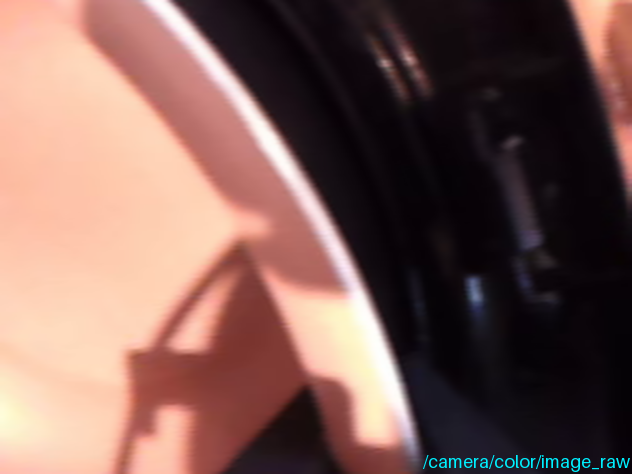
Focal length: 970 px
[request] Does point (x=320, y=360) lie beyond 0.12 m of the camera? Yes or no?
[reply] no
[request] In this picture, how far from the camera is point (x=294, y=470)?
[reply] Looks like 0.100 m.
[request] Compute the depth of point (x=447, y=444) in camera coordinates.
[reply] About 0.104 m from the camera.
